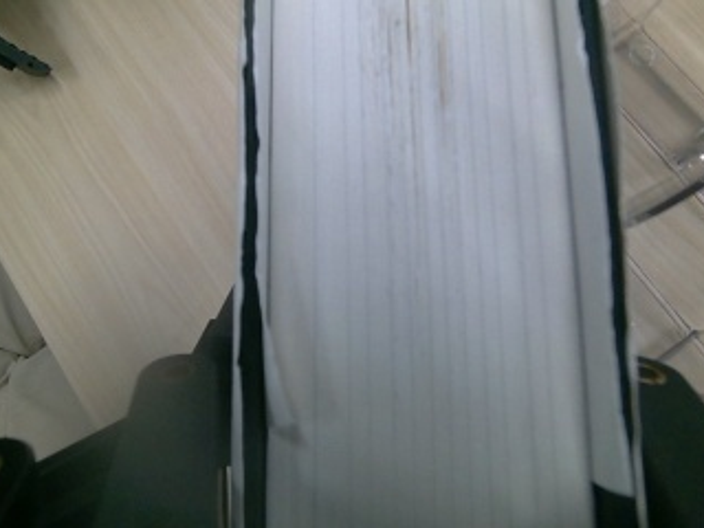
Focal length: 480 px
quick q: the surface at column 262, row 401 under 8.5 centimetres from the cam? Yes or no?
yes
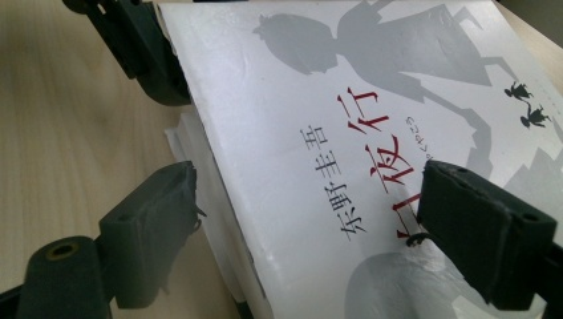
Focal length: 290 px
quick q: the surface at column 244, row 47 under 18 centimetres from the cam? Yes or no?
yes
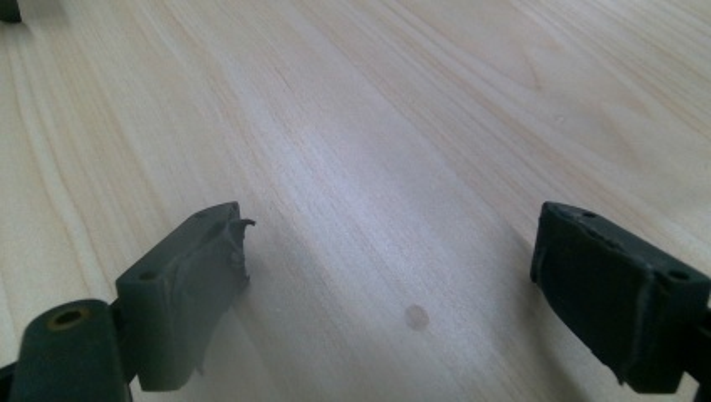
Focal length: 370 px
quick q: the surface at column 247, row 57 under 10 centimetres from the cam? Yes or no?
no
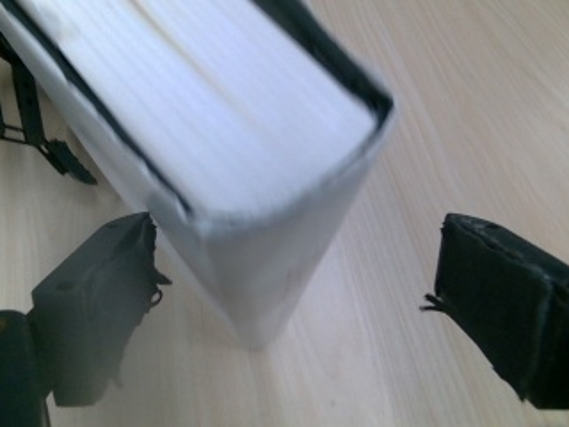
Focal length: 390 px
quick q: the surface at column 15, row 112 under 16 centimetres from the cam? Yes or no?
no
